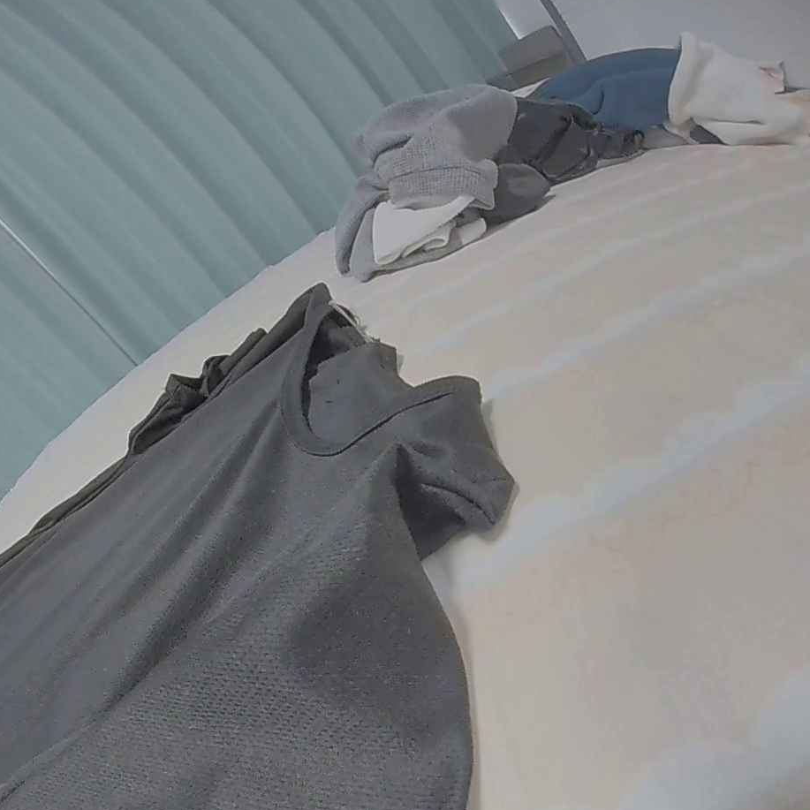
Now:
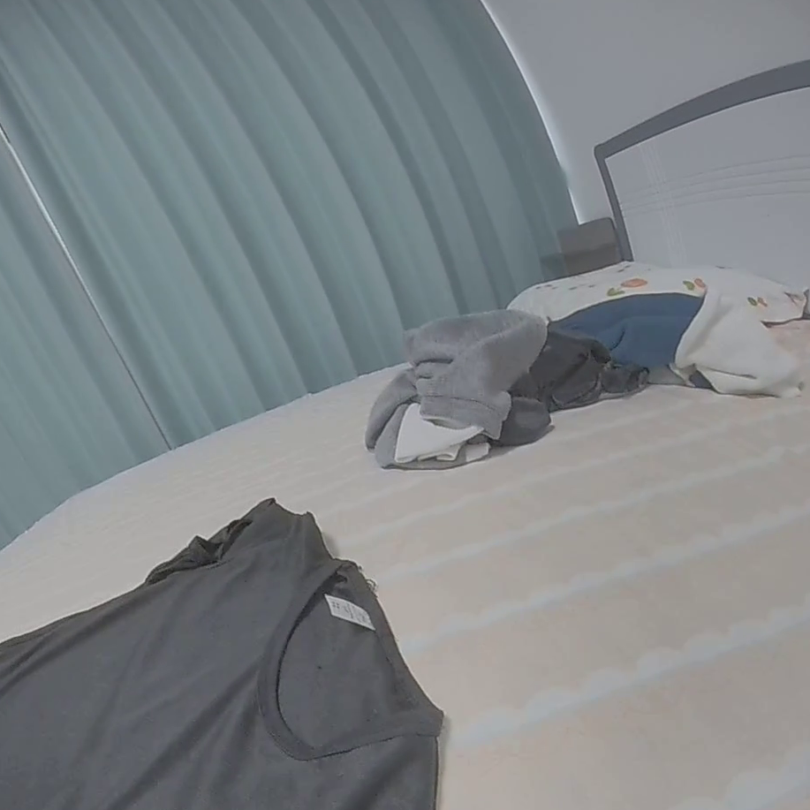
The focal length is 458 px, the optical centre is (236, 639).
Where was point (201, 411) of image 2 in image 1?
[163, 320]
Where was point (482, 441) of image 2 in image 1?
[475, 216]
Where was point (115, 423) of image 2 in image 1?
[75, 359]
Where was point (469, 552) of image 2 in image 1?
[499, 309]
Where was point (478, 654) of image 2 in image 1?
[561, 401]
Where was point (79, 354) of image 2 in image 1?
[21, 297]
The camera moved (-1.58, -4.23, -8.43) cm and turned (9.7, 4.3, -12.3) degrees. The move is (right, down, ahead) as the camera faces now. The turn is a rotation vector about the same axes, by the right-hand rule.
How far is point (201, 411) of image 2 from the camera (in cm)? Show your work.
Match in image 1: (163, 320)
Lens distortion: too large to triangulate
Depth ≈ 166.6 cm
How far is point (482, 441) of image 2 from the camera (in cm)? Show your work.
Match in image 1: (475, 216)
Lens distortion: too large to triangulate
Depth ≈ 41.2 cm
